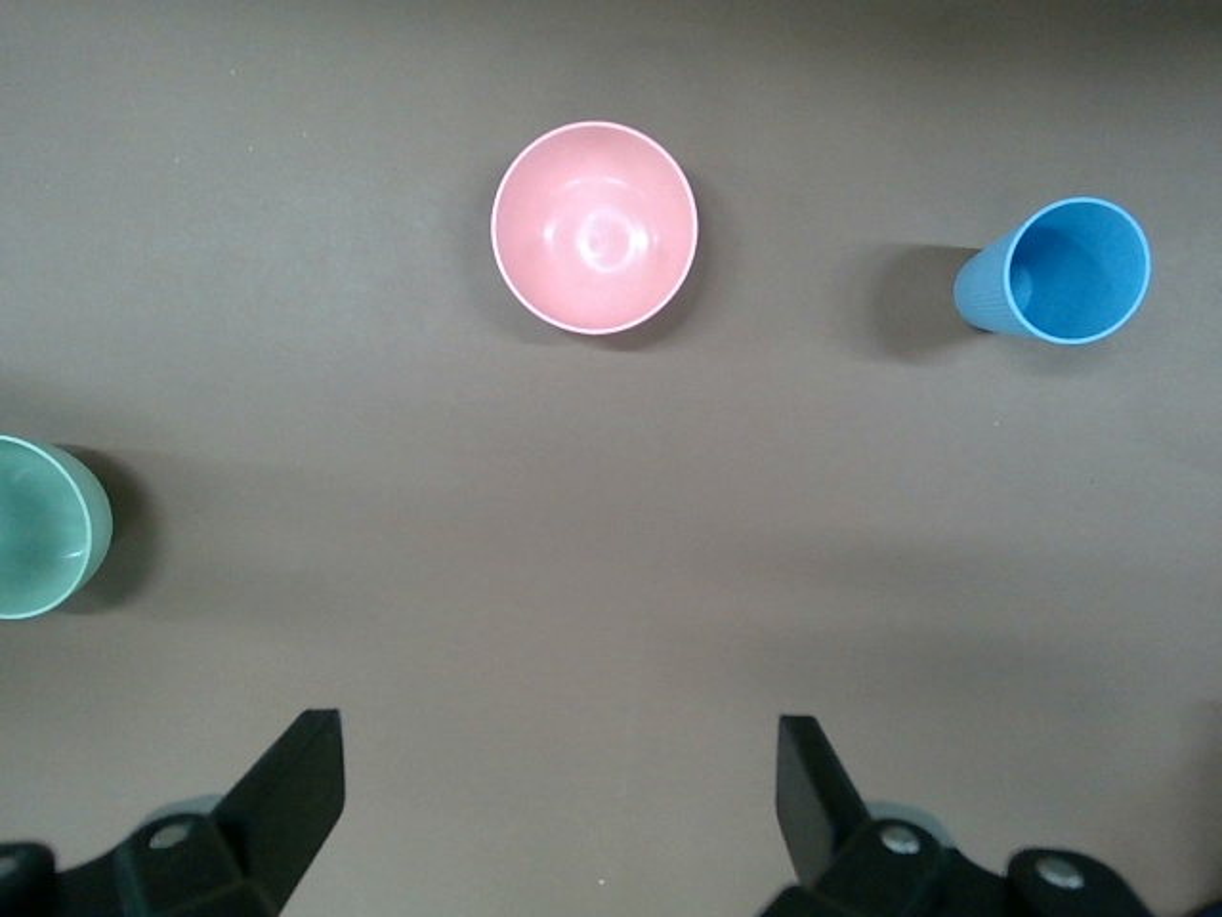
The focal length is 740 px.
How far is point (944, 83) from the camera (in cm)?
51.2
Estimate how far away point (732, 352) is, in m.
0.542
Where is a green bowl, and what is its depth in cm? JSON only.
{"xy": [37, 530], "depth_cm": 56.7}
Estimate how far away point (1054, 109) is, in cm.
51.1
